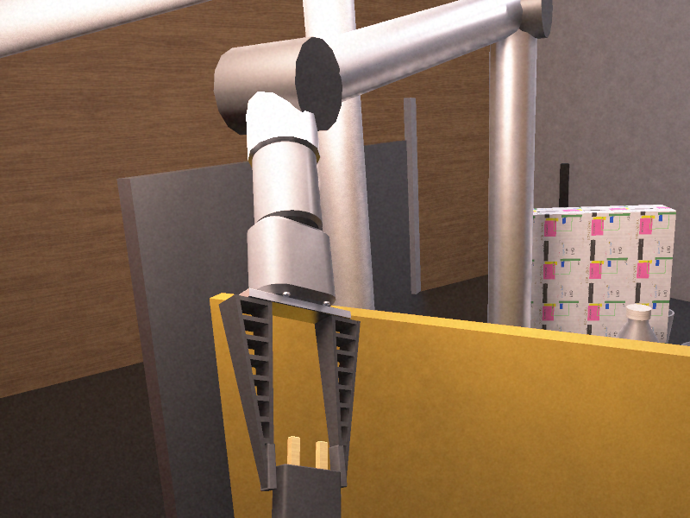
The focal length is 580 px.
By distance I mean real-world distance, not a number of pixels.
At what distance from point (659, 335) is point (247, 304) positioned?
0.727 metres

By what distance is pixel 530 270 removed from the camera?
0.757 metres

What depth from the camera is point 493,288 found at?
0.762m

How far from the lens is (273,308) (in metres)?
0.380

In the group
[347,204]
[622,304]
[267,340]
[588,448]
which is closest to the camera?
[267,340]

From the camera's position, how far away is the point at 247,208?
2.598ft

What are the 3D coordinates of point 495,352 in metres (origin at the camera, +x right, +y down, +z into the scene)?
(0.120, 0.075, 0.462)

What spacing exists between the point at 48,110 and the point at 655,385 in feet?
8.862

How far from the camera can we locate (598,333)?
0.871 m

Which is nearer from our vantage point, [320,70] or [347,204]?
[320,70]

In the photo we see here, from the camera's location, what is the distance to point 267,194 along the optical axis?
1.339ft

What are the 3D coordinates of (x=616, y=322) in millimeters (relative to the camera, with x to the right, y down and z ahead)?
(404, 94, 863)

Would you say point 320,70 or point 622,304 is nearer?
point 320,70

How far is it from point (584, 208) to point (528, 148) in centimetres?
21.4

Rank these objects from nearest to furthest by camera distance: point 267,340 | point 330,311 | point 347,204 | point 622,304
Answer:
point 267,340 < point 330,311 < point 347,204 < point 622,304

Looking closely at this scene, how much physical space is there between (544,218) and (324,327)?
54.6cm

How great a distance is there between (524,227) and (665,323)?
0.991ft

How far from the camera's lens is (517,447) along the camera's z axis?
1.546 feet

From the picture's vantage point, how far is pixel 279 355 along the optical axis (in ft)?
1.871

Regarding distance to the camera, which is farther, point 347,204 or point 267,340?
point 347,204

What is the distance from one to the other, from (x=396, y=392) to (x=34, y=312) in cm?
256.6

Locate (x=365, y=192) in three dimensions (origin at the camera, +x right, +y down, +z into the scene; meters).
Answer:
(0.025, -0.080, 0.702)

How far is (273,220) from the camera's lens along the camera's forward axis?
0.391 meters
